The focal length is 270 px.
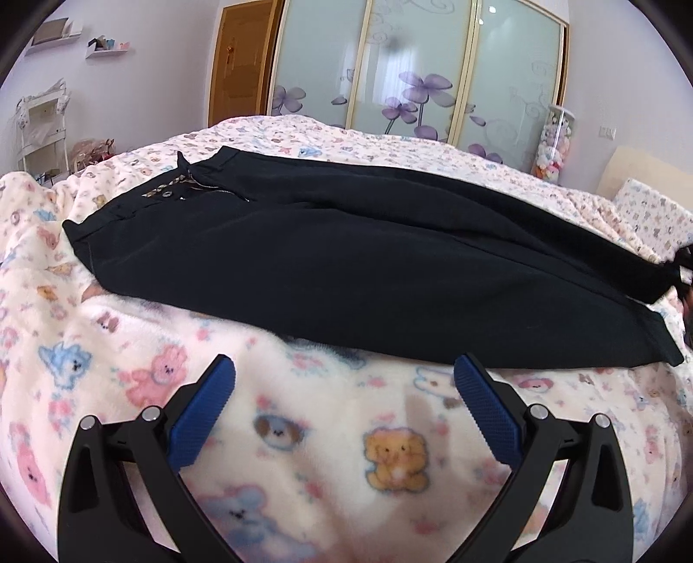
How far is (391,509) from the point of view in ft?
0.24

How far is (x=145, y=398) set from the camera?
89 mm

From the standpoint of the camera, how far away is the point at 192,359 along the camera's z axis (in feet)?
0.39

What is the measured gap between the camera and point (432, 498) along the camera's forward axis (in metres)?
0.08

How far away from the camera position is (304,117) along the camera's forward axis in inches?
41.48

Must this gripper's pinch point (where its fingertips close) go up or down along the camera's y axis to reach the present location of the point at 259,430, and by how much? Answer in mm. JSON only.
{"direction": "down", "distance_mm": 26}

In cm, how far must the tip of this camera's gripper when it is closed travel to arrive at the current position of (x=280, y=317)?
4.3

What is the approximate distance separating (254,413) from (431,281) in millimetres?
153

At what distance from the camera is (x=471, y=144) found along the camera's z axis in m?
1.83

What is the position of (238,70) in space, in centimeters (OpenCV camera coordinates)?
(-117.7, -235.1, 207.2)

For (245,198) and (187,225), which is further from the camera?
(245,198)

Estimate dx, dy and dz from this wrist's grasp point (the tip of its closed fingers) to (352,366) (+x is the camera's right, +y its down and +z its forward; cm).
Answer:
(0.4, 0.9, 0.5)

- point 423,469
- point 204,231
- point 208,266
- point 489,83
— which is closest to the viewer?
point 423,469

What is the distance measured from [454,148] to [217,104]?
2.81 meters

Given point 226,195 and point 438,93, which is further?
point 438,93

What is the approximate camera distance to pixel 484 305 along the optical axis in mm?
181

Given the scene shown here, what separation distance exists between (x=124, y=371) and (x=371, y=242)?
0.21 m

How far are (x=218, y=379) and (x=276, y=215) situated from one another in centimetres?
17.7

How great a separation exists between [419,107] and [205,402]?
2308 mm

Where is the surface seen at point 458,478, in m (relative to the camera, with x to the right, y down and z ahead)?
(0.049, 0.084, 0.084)

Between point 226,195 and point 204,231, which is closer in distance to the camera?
point 204,231

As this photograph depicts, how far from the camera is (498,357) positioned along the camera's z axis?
0.494 feet

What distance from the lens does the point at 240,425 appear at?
3.67 inches

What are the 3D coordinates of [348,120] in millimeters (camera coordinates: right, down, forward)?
(24, -1337, 1905)

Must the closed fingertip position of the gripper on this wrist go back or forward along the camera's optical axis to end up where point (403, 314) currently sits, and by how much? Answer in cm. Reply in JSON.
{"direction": "forward", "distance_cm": 3.4}

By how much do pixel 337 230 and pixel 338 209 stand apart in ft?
0.20

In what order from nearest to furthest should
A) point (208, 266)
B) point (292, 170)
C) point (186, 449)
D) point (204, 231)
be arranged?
point (186, 449)
point (208, 266)
point (204, 231)
point (292, 170)
